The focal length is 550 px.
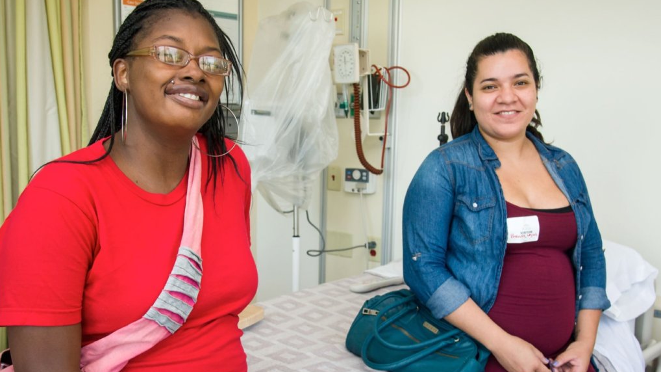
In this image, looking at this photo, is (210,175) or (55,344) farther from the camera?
(210,175)

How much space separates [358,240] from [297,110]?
0.89 meters

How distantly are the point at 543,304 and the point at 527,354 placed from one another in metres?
0.16

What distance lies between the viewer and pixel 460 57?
2.45m

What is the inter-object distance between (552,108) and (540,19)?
1.18ft

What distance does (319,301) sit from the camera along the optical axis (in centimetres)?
204

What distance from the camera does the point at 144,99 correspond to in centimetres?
96

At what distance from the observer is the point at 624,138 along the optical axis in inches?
80.1

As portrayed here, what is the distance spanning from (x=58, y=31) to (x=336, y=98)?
1295mm

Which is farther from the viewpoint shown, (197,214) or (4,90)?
(4,90)

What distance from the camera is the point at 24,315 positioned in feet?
2.60

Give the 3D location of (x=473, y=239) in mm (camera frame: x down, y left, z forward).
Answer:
(132, -357, 1370)

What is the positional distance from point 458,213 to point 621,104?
1.05 meters

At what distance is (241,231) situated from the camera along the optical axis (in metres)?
1.14

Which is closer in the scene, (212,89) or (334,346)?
(212,89)

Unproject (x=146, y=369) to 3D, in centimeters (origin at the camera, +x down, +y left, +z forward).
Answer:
(32, 32, 95)

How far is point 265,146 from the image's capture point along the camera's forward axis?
233cm

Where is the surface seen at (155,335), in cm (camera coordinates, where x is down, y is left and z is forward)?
(25, 29, 92)

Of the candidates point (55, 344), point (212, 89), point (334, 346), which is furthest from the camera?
point (334, 346)

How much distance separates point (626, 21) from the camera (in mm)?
2014

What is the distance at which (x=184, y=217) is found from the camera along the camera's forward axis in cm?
101

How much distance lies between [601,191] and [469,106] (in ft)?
2.82

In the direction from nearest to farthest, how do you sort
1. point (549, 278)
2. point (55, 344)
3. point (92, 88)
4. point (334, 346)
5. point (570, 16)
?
1. point (55, 344)
2. point (549, 278)
3. point (334, 346)
4. point (570, 16)
5. point (92, 88)
